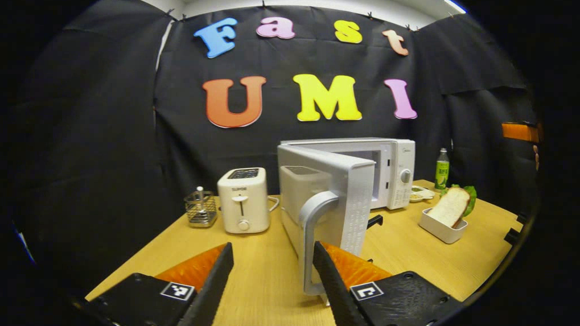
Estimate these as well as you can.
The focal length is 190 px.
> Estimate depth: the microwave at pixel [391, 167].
approximately 18.9 inches
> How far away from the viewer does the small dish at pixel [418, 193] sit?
approximately 23.4 inches
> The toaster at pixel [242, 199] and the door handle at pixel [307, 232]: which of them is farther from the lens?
the toaster
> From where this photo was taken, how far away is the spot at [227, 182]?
approximately 16.2 inches
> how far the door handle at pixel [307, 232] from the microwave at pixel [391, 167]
approximately 17.4 inches
